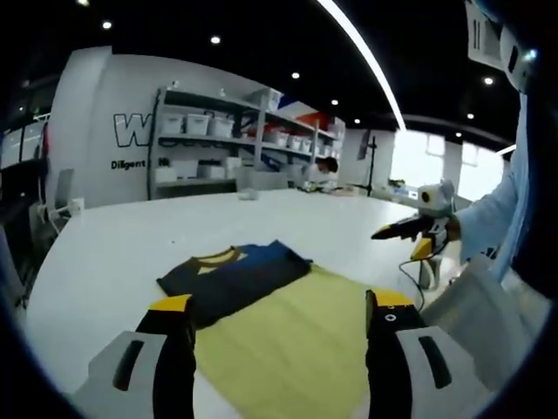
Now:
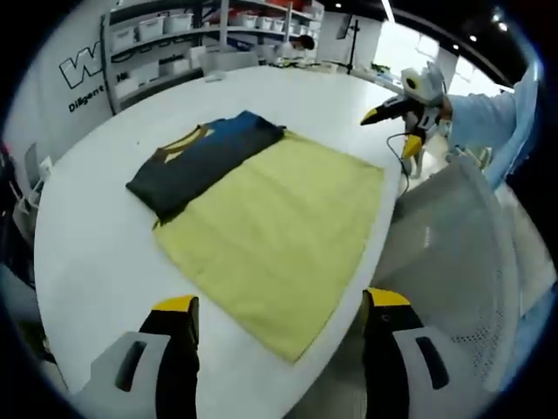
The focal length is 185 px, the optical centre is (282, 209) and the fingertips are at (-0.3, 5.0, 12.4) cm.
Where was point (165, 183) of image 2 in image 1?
[196, 295]
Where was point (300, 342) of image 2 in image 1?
out of view
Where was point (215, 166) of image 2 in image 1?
[246, 292]
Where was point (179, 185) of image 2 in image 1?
[209, 302]
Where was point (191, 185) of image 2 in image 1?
[221, 305]
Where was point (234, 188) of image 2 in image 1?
[262, 316]
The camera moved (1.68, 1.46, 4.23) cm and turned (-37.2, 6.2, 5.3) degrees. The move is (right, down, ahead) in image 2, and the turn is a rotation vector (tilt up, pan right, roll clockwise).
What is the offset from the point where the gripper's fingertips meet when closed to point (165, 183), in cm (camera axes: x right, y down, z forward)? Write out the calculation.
Match in image 1: (196, 295)
Lens distortion: too large to triangulate
Estimated depth ≈ 26.3 cm
Right of the camera ≈ -19.6 cm
Down from the camera ≈ -4.2 cm
Offset = (right, down, depth) − fingertips = (-19.6, -4.2, 26.3) − (-0.3, 5.0, 12.4) = (-19.3, -9.2, 13.9) cm
Between the fingers? no
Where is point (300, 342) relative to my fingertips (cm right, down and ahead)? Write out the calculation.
Match in image 1: out of view, so can't triangulate
Estimated depth ≈ 15.3 cm
Right of the camera ≈ 1.9 cm
Down from the camera ≈ 13.7 cm
Offset = (right, down, depth) − fingertips = (1.9, 13.7, 15.3) − (-0.3, 5.0, 12.4) = (2.2, 8.7, 2.9) cm
Between the fingers? no
